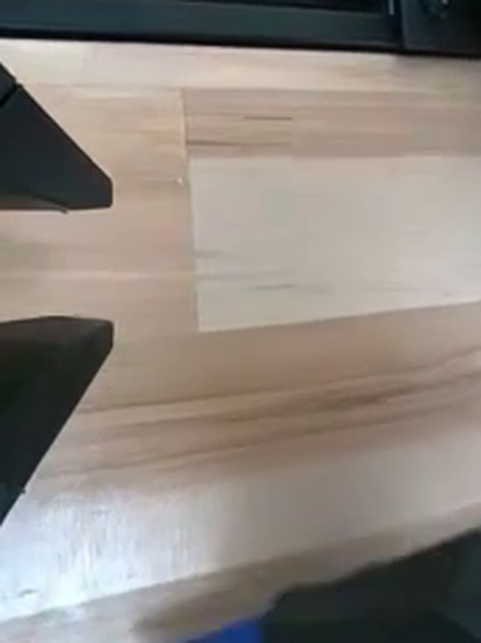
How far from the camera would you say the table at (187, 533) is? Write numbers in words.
fourteen centimetres

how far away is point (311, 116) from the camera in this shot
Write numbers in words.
fifteen centimetres

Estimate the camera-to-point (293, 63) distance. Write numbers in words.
fifteen centimetres

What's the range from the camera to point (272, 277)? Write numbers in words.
fifteen centimetres

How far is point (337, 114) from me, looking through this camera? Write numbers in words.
fifteen centimetres

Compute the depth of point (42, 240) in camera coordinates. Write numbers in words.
thirteen centimetres

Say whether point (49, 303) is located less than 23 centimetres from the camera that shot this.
yep

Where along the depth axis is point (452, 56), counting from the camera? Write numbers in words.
seventeen centimetres

